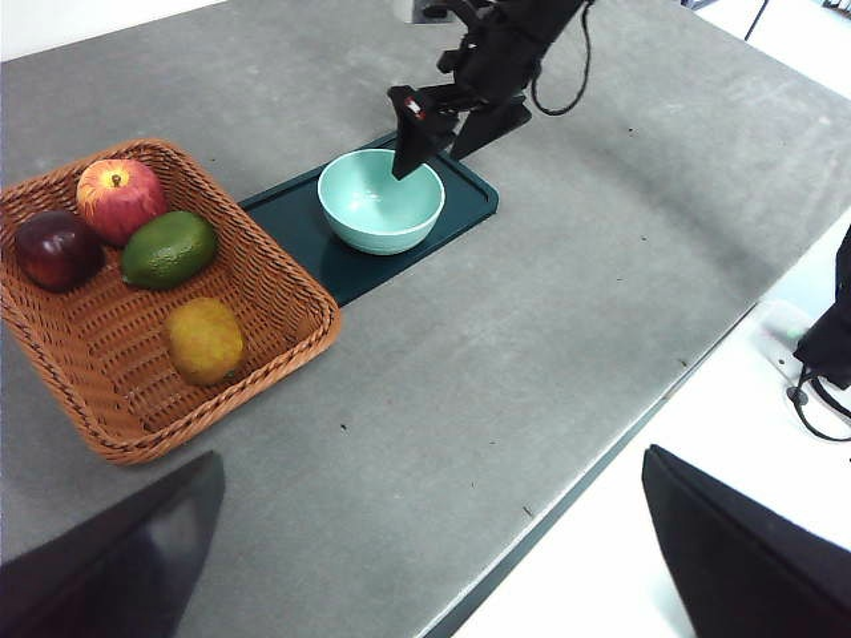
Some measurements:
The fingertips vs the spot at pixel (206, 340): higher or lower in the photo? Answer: In the photo, the fingertips appear lower than the spot at pixel (206, 340).
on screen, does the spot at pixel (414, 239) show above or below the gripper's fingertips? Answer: In the 2D image, the spot at pixel (414, 239) is above the gripper's fingertips.
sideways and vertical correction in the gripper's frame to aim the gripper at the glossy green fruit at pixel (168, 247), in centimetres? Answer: Move the gripper 22.3 cm to the left and 4.9 cm down.
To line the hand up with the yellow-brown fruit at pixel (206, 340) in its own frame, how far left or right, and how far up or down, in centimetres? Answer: The in-plane displacement from the gripper axis to the yellow-brown fruit at pixel (206, 340) amounts to 17.4 cm to the left and 10.4 cm down.
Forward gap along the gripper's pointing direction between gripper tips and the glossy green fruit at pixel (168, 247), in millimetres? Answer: About 386 mm.
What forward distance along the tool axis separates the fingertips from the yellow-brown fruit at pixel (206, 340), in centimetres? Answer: That'd be 31.7 cm.
